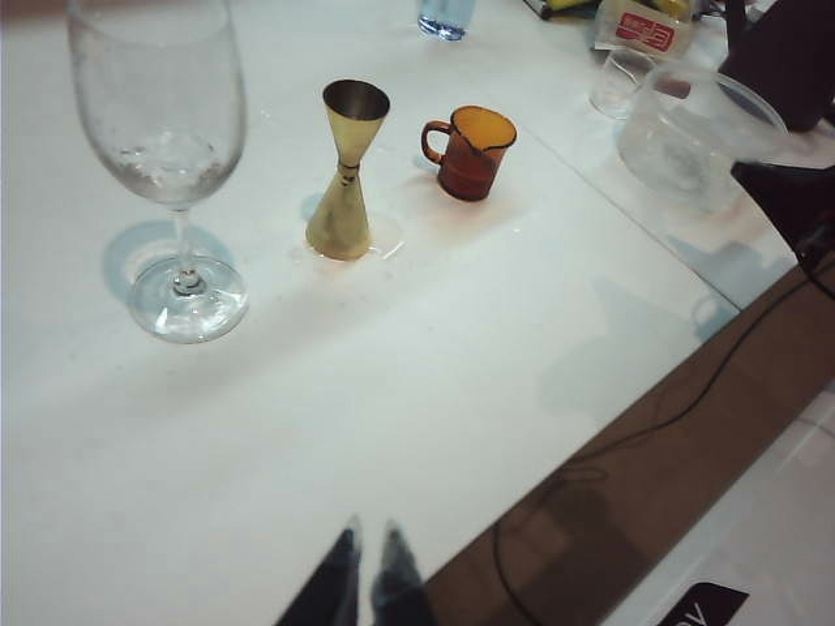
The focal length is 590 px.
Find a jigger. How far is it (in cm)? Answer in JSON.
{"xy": [358, 104], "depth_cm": 38.4}
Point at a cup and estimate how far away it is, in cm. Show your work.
Position in the image: (479, 131)
Endpoints: (442, 186), (483, 107)
Size in pixels = √((483 − 442)² + (186 − 107)²) = 89 px
True size ≈ 7.6 cm
Distance from the camera = focal length × true size / size in pixels = 590 × 7.6 / 89 = 50.4 cm
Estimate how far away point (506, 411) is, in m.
0.41
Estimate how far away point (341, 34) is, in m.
0.65
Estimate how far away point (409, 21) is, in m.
0.71
